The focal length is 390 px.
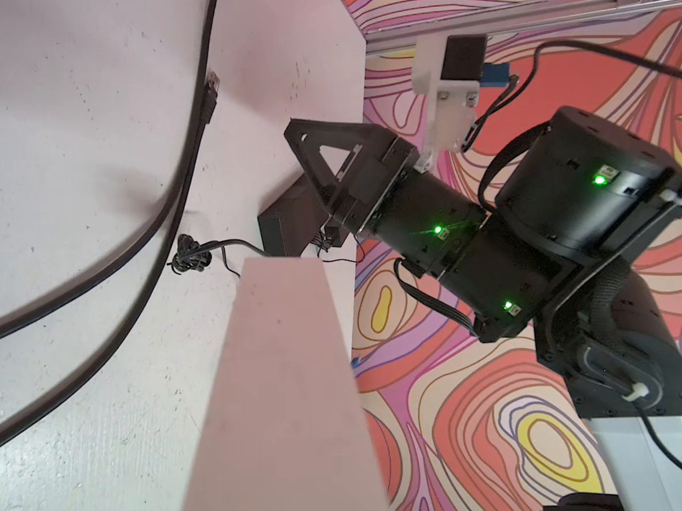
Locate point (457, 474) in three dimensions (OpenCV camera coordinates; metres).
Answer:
(0.217, 0.398, 0.817)

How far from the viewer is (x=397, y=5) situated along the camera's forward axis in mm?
717

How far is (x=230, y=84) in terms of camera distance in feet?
1.184

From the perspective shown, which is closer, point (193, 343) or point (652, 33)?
point (193, 343)

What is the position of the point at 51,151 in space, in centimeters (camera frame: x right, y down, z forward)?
(-16.9, -5.7, 20.1)

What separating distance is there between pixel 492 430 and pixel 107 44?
32.54 inches

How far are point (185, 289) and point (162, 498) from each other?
165 mm

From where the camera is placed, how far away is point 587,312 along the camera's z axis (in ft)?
0.829

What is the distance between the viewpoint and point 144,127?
0.265m

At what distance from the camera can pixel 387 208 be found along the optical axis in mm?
279

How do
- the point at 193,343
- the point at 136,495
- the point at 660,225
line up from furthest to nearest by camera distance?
the point at 193,343 → the point at 136,495 → the point at 660,225

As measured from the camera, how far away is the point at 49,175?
0.201 m

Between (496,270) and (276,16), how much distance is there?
361mm

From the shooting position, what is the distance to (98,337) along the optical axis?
24.1cm

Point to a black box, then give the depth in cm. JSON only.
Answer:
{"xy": [283, 228], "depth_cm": 42.8}

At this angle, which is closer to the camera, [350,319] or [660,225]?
[660,225]

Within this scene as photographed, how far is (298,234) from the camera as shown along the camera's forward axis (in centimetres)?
46.5

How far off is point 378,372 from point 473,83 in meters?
0.680
